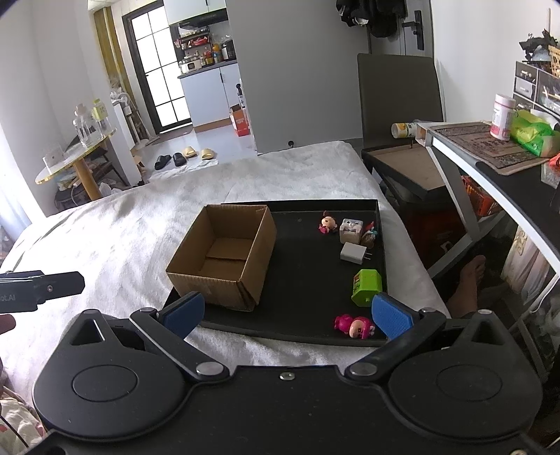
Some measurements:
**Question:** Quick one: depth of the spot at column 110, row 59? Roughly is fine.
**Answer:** around 2.4 m

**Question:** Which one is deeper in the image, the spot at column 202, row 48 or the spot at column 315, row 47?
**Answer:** the spot at column 202, row 48

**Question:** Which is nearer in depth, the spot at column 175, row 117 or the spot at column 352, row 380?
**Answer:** the spot at column 352, row 380

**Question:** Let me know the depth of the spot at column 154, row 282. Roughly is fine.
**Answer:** around 0.5 m

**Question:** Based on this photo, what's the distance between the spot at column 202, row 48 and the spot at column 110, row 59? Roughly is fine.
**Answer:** around 1.4 m

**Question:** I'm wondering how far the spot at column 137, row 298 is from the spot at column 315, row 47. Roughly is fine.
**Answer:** around 1.7 m

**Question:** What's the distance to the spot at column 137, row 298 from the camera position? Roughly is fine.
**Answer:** around 0.5 m

